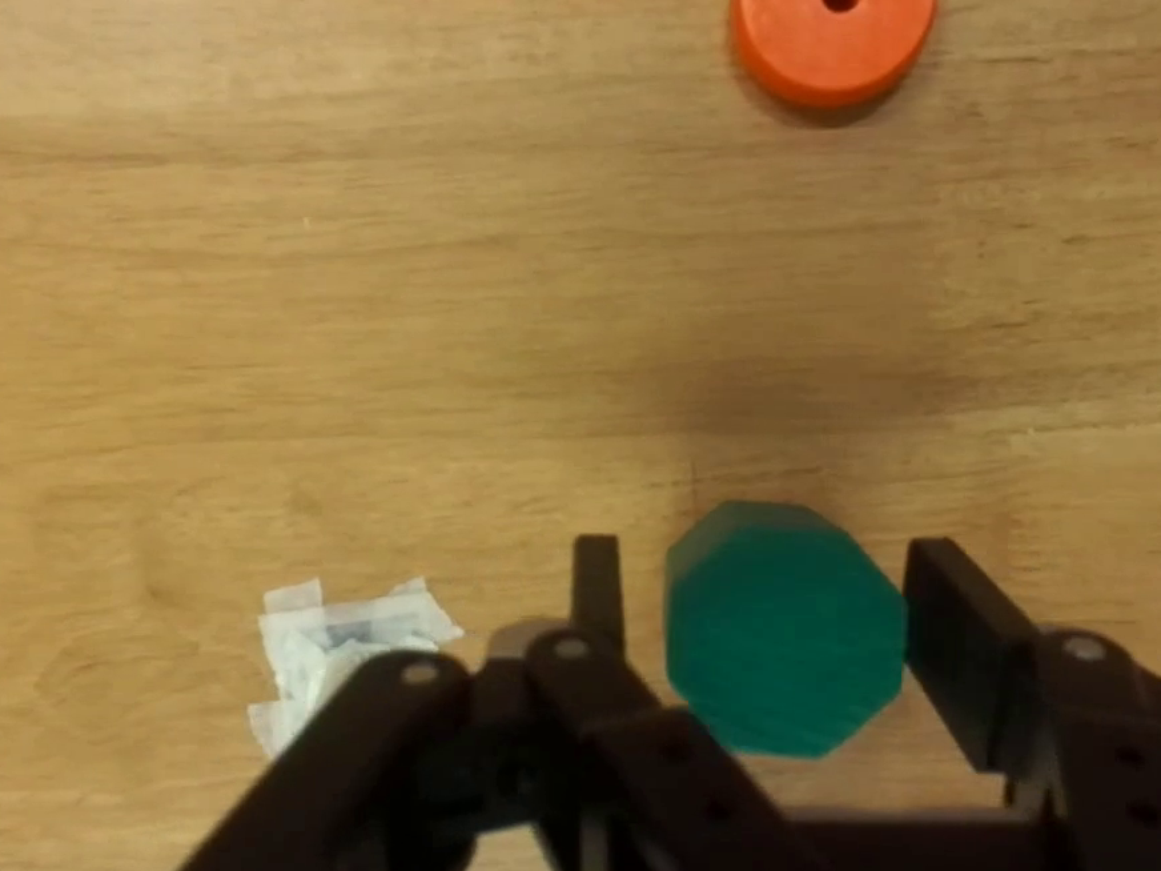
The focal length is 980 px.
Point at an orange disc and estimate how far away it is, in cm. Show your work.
Pixel: (827, 51)
Endpoints: (738, 53), (918, 53)
Size in pixels = 918 - 738 = 180 px
Real size ~ 3.3 cm
Depth = focal length * real size / size in pixels = 980 * 3.3 / 180 = 18.0 cm
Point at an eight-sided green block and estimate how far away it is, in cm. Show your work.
Pixel: (786, 610)
Endpoints: (665, 624), (905, 635)
Size in pixels = sqrt((905 - 665)**2 + (635 - 624)**2) = 240 px
Real size ~ 3.7 cm
Depth = focal length * real size / size in pixels = 980 * 3.7 / 240 = 15.1 cm
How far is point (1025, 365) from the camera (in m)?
0.194
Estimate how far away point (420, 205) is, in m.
0.198
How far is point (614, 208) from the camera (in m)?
0.195
